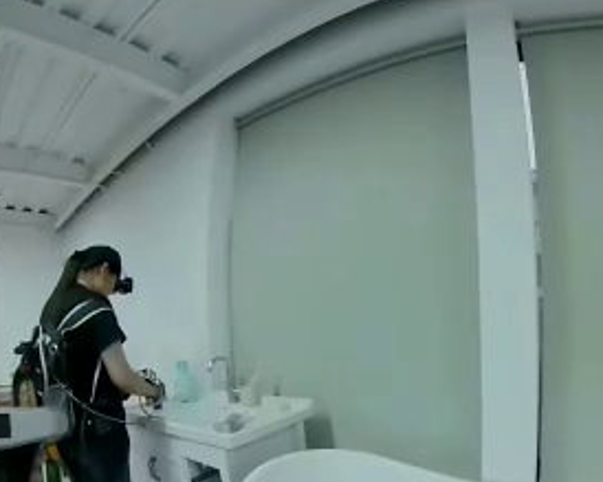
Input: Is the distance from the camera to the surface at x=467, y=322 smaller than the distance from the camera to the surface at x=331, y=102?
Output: Yes
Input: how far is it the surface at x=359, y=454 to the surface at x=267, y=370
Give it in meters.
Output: 0.81
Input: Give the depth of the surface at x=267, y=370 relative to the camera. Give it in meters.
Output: 1.91
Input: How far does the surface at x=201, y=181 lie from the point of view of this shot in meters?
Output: 2.34
